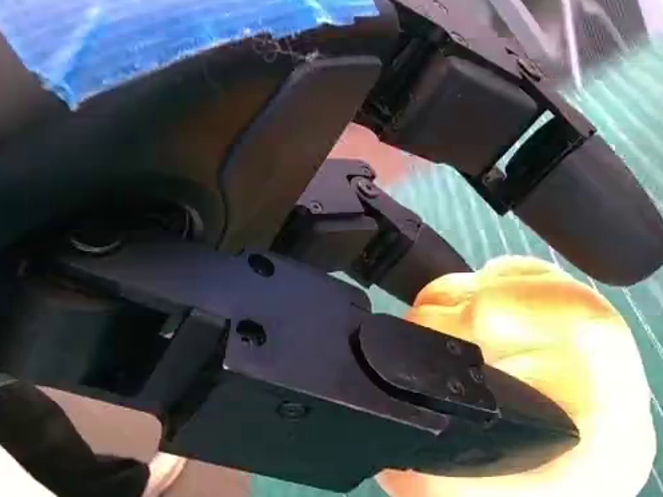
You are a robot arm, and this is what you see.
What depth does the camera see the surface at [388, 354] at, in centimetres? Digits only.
7.4
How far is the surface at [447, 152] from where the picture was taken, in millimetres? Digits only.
106
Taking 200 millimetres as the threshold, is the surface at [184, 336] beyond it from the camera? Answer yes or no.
No.
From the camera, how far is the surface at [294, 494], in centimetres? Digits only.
22.6
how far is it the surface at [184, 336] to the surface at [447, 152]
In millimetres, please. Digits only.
67
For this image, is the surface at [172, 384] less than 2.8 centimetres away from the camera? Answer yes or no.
No.
